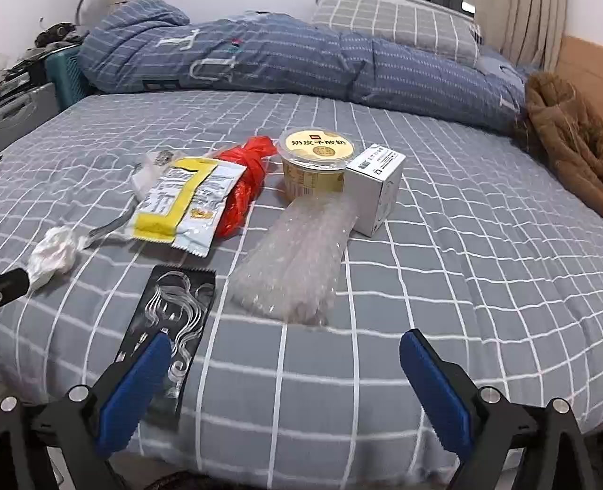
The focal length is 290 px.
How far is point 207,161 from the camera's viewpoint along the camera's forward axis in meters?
0.285

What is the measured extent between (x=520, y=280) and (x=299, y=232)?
26.2 cm

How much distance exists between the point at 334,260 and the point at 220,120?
473 millimetres

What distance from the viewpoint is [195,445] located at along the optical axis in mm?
147

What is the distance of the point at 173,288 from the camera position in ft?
0.671

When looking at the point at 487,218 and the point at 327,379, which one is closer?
the point at 327,379

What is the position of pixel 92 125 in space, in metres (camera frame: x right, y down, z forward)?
(-0.530, -0.316, 0.558)

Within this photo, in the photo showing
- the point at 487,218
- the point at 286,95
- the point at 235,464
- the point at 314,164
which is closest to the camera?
the point at 235,464

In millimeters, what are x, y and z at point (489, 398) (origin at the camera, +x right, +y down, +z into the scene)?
(55, 43, 62)

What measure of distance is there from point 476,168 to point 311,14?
0.999 m

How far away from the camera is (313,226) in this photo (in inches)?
9.55

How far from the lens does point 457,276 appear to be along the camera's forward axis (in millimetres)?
255

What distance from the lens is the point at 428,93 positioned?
0.714 m

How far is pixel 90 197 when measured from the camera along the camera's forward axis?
29.6cm

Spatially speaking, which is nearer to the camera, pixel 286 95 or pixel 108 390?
pixel 108 390

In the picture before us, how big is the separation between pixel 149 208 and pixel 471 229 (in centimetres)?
36.4

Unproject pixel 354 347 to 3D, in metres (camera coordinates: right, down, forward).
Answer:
(0.036, 0.069, 0.186)

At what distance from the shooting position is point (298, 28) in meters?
0.676

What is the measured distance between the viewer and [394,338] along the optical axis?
19.6 centimetres

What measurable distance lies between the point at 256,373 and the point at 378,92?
806mm

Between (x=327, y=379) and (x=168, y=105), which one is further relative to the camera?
(x=168, y=105)

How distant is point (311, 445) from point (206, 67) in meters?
0.928

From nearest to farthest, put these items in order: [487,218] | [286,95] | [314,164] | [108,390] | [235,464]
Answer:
[108,390] → [235,464] → [314,164] → [487,218] → [286,95]
